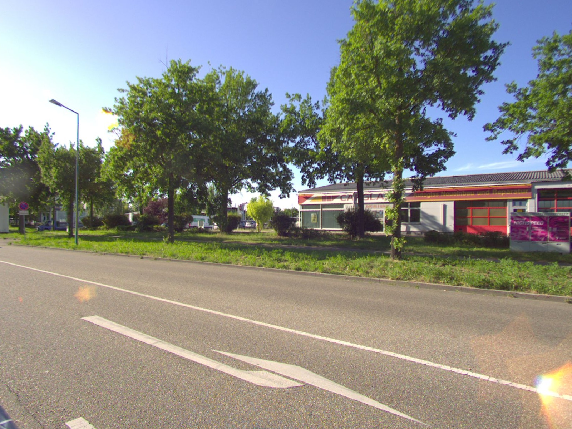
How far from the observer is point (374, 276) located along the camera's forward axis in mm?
10429

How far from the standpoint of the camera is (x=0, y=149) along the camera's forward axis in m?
31.7

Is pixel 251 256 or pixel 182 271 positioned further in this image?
pixel 251 256

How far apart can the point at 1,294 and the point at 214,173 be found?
11767mm

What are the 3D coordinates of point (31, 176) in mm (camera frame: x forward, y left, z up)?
(31511, 23715, 3449)

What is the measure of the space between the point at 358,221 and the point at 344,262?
37.9 ft

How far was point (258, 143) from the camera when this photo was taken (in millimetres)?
25583

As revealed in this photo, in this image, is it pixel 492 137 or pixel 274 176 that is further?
pixel 274 176

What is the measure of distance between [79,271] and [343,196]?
87.6ft

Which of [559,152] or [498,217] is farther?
[498,217]

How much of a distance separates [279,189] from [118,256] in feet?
52.5

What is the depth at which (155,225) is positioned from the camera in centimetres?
3799

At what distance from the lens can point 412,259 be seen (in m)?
12.4

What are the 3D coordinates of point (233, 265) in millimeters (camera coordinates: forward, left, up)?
(13236, 1983, -1853)

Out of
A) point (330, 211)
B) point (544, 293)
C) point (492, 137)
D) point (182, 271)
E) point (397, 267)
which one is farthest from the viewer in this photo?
point (330, 211)

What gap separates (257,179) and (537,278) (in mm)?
19715

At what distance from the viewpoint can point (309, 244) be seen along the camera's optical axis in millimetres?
20992

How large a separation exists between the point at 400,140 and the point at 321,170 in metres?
12.6

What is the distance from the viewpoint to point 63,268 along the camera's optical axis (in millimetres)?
11893

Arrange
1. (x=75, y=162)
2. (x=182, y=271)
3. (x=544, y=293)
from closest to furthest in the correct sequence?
(x=544, y=293) → (x=182, y=271) → (x=75, y=162)

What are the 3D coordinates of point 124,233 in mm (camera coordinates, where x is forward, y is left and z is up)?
(38649, 18072, -2025)

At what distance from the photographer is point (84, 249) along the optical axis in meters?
19.9

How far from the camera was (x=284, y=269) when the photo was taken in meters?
12.0
